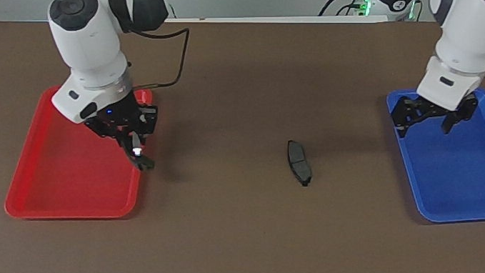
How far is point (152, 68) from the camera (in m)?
1.142
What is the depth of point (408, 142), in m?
1.012
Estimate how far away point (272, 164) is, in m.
0.988
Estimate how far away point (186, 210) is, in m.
0.920
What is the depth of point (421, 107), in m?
0.779
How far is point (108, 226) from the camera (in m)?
0.895
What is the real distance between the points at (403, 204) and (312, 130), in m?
0.259
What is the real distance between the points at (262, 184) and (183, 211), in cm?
17.8
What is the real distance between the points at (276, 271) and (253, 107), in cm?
39.3
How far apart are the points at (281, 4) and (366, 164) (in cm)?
120.4
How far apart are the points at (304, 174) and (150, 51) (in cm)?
53.6
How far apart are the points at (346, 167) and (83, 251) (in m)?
0.575
